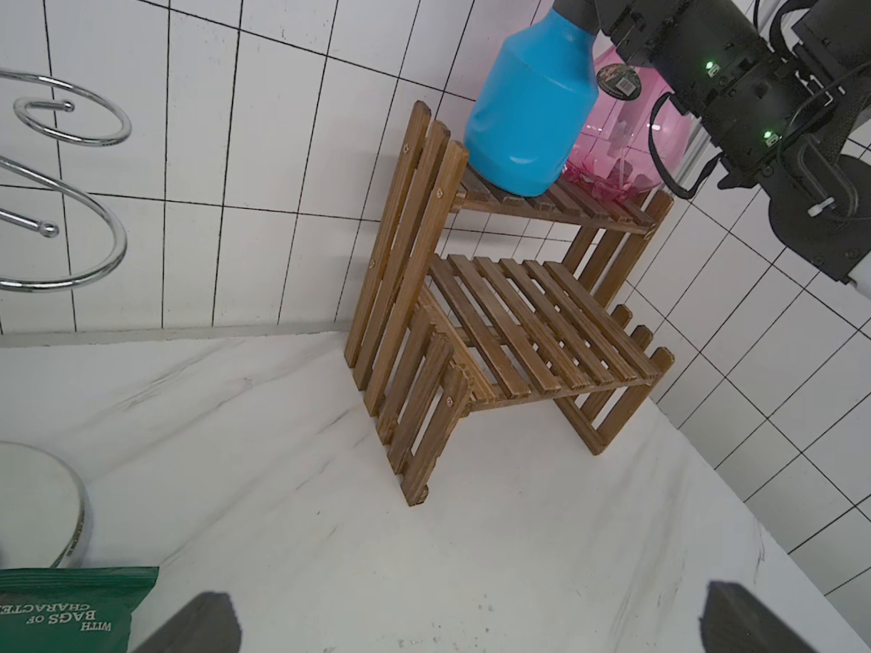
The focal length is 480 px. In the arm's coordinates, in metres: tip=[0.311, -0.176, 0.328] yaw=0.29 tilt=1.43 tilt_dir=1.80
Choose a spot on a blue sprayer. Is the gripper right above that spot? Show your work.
Blue sprayer: at (529, 105)
Spot straight below the gripper: below the image
Error right in the image ≈ 0.055 m
Error up in the image ≈ 0.363 m
Image right, in the arm's axes = (cos(yaw), sin(yaw)) = (cos(0.29), sin(0.29)) = (0.958, 0.286)
Image up, in the arm's axes = (-sin(yaw), cos(yaw)) = (-0.286, 0.958)
Move = error right × image right + error up × image up = 0.055 × (0.958, 0.286) + 0.363 × (-0.286, 0.958) = (-0.051, 0.363) m
Goal = tip + move = (0.311, -0.176) + (-0.051, 0.363) = (0.260, 0.187) m
Length of the move = √((-0.051)² + 0.363²) = 0.367 m
Lined up (within 0.02 m)? 0.367 ≥ 0.02, so no
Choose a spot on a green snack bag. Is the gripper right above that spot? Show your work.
Green snack bag: at (38, 639)
Spot straight below the gripper: below the image
Error right in the image ≈ -0.143 m
Error up in the image ≈ 0.077 m
Image right, in the arm's axes = (cos(yaw), sin(yaw)) = (cos(0.29), sin(0.29)) = (0.958, 0.286)
Image up, in the arm's axes = (-sin(yaw), cos(yaw)) = (-0.286, 0.958)
Move = error right × image right + error up × image up = -0.143 × (0.958, 0.286) + 0.077 × (-0.286, 0.958) = (-0.159, 0.033) m
Goal = tip + move = (0.311, -0.176) + (-0.159, 0.033) = (0.152, -0.143) m
Length of the move = √((-0.159)² + 0.033²) = 0.162 m
Lined up (within 0.02 m)? 0.162 ≥ 0.02, so no
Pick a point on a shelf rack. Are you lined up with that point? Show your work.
Shelf rack: at (527, 327)
Spot straight below the gripper: below the image
Error right in the image ≈ 0.149 m
Error up in the image ≈ 0.367 m
Image right, in the arm's axes = (cos(yaw), sin(yaw)) = (cos(0.29), sin(0.29)) = (0.958, 0.286)
Image up, in the arm's axes = (-sin(yaw), cos(yaw)) = (-0.286, 0.958)
Move = error right × image right + error up × image up = 0.149 × (0.958, 0.286) + 0.367 × (-0.286, 0.958) = (0.038, 0.394) m
Goal = tip + move = (0.311, -0.176) + (0.038, 0.394) = (0.349, 0.218) m
Length of the move = √(0.038² + 0.394²) = 0.396 m
Lined up (within 0.02 m)? 0.396 ≥ 0.02, so no
